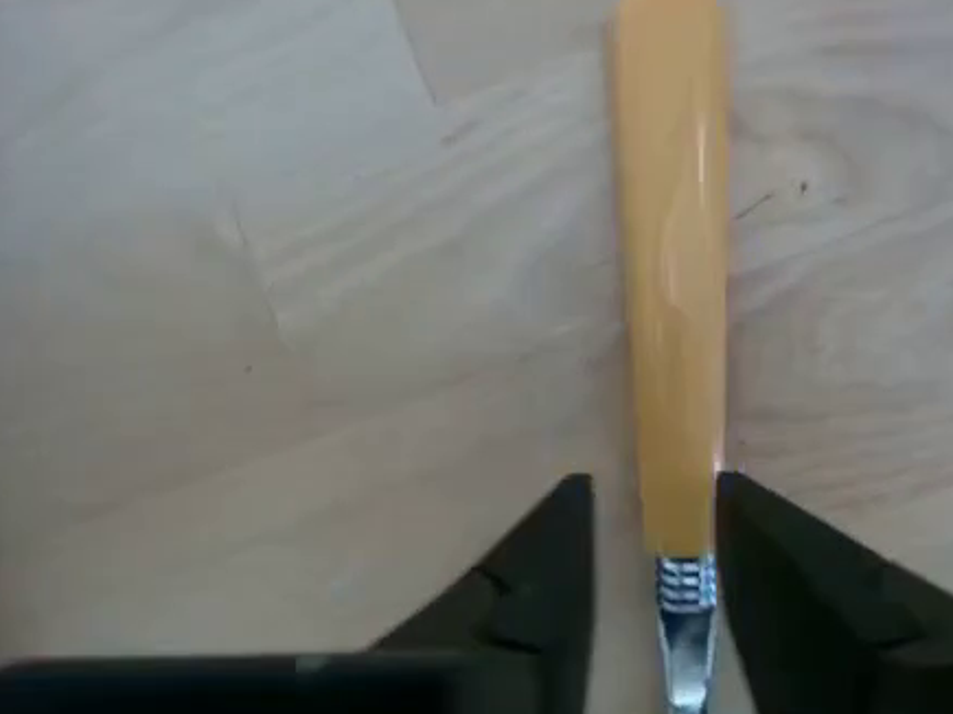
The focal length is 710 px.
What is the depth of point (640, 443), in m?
0.12
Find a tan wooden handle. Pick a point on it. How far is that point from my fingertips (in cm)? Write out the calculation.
Where the fingertips would meet: pixel (647, 497), depth: about 11.0 cm
Tan wooden handle: pixel (667, 36), depth: about 11.3 cm
Ahead = object depth - fingertip depth = 11.3 - 11.0 = 0.3 cm
Right of the fingertips: about 0.3 cm
Down from the fingertips: about -7.3 cm
Distance = sqrt(ahead^2 + right^2 + down^2) = sqrt(0.3^2 + 0.3^2 + (-7.3)^2) = 7.3 cm
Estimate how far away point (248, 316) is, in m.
0.13
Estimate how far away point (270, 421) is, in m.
0.13
